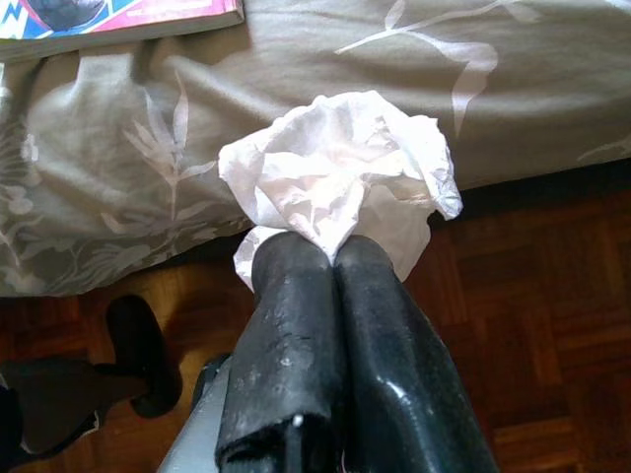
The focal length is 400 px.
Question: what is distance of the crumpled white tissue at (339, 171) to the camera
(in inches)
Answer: Close to 4.1 inches.

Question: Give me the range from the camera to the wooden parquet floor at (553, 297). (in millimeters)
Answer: 676 millimeters.

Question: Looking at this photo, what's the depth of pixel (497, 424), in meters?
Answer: Around 0.673 meters.

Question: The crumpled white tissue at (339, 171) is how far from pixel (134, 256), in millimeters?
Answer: approx 282 millimeters

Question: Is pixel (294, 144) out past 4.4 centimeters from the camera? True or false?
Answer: true

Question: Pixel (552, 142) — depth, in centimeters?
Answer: Estimated at 29.0 centimeters.

